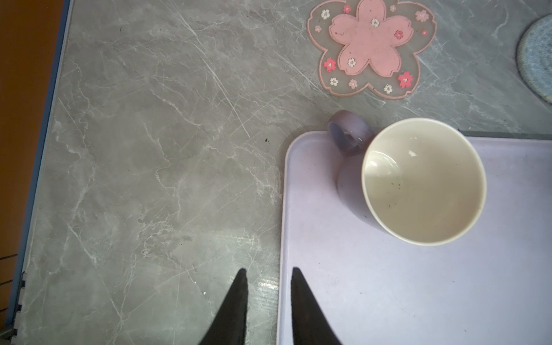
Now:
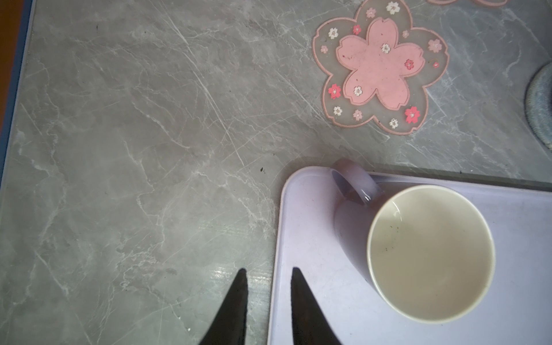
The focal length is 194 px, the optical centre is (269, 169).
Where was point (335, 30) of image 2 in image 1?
[327, 11]
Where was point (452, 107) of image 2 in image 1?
[445, 69]
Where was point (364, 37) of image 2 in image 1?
[354, 15]
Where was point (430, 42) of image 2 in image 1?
[417, 13]
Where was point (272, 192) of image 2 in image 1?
[277, 160]
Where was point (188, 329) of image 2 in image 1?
[203, 292]
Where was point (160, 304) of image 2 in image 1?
[177, 269]
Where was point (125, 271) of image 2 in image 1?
[145, 240]
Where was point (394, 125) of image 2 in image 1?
[389, 90]
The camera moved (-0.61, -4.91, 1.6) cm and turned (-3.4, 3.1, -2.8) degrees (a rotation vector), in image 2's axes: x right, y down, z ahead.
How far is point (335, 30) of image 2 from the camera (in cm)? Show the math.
In image 1: (327, 11)
Lens distortion: small, but non-square pixels can throw off triangulation
Estimated depth ≈ 22.4 cm
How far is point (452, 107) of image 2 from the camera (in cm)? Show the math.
In image 1: (445, 69)
Lens distortion: small, but non-square pixels can throw off triangulation
Estimated depth ≈ 22.2 cm
